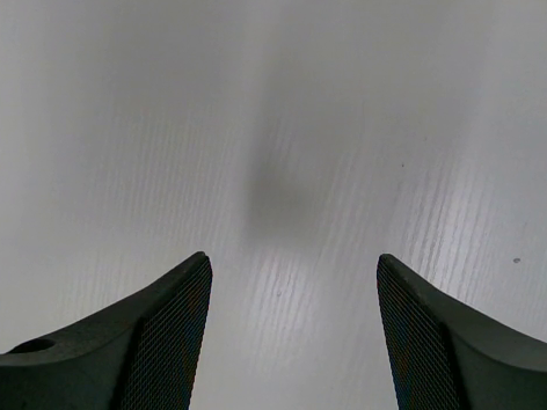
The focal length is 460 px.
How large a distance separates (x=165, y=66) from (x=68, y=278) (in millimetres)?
140

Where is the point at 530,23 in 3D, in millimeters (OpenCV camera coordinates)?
(136, -96, 232)

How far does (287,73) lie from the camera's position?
0.251 meters

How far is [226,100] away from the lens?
25.7cm

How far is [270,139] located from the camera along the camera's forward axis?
256 millimetres

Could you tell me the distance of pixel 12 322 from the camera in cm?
29.0

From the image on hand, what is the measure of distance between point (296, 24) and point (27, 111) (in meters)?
0.164

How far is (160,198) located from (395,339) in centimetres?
18.3

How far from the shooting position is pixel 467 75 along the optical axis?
0.239m

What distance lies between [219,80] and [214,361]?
6.54 inches

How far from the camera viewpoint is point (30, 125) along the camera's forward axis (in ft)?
0.896

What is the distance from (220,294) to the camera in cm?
27.1

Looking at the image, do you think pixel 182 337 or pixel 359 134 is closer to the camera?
pixel 182 337

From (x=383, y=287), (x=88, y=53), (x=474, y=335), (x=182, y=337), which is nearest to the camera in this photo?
(x=474, y=335)

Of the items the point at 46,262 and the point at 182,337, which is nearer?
the point at 182,337

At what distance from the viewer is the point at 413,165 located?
9.77 inches

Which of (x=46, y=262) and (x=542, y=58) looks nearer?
(x=542, y=58)

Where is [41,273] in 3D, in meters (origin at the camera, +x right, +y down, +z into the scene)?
(-0.142, 0.042, 0.283)

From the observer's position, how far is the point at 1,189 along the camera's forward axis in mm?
280

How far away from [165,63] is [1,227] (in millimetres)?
142

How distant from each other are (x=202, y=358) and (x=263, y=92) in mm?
162

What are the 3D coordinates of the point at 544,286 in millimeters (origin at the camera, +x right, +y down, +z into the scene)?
(153, 46, 247)

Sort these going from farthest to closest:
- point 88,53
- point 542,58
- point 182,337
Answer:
point 88,53
point 542,58
point 182,337
